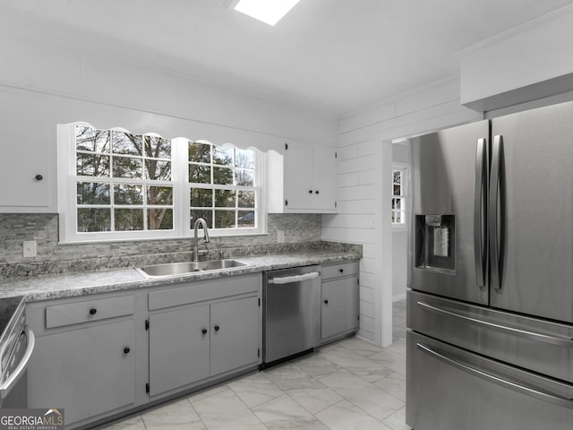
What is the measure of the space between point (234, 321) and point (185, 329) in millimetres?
393

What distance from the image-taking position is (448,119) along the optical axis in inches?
106

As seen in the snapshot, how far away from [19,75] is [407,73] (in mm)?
2795

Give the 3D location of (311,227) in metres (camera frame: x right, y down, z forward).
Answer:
(0.30, 0.15, 3.85)

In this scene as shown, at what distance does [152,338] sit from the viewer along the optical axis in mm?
2127

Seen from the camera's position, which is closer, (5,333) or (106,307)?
(5,333)

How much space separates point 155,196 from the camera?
281 centimetres

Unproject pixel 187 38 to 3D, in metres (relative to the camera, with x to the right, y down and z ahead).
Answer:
(-0.66, -1.18, 2.09)

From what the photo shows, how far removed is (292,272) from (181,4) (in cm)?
211

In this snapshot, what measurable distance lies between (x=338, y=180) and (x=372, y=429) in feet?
8.16

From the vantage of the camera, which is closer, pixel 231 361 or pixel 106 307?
pixel 106 307

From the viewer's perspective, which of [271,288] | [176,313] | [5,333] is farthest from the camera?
[271,288]

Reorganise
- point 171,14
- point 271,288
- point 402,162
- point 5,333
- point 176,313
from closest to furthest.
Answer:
point 5,333 < point 171,14 < point 176,313 < point 271,288 < point 402,162

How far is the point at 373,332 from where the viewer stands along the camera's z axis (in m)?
3.32

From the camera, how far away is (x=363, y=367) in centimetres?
278

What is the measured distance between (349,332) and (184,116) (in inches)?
107

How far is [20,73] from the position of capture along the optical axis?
1.98m

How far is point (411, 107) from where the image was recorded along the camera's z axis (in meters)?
2.96

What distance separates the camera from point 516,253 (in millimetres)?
1477

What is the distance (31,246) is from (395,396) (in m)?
2.86

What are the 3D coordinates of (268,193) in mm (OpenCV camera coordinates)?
(-204, -234, 3467)

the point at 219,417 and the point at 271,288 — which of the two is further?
the point at 271,288

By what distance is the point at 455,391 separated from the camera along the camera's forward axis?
1.69 metres
